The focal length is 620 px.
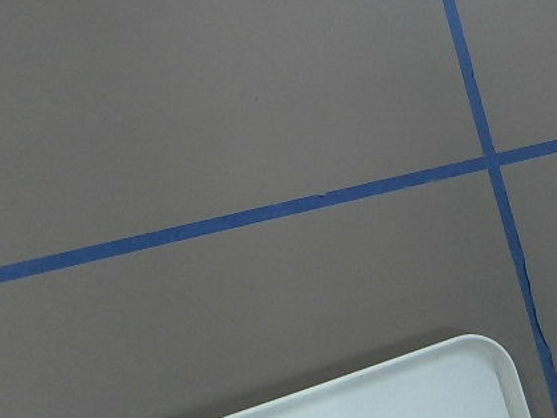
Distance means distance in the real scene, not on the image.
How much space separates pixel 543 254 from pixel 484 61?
0.506 feet

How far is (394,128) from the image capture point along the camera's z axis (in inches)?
17.78

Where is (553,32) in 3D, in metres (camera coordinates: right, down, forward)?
(0.219, -0.141, 0.472)

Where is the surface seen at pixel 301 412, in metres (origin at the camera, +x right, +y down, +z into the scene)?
(0.016, 0.136, 0.423)

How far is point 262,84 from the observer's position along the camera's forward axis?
1.460 feet

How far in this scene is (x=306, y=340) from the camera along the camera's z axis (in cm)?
43.0

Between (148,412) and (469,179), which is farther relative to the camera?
(469,179)

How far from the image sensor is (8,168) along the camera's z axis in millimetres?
423

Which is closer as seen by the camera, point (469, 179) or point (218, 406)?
point (218, 406)

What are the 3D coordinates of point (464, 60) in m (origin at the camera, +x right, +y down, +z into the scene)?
(0.143, -0.114, 0.462)

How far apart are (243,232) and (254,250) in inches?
0.59

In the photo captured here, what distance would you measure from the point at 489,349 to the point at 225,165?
0.749 feet

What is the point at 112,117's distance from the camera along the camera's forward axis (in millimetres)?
433

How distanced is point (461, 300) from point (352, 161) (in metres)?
0.128

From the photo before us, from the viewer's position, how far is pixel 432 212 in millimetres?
448

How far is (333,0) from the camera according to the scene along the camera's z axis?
456 millimetres

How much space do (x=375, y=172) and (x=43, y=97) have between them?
235mm

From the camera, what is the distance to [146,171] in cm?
43.1

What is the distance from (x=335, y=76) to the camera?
1.479ft

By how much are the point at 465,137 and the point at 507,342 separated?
154mm

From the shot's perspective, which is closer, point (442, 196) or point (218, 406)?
point (218, 406)
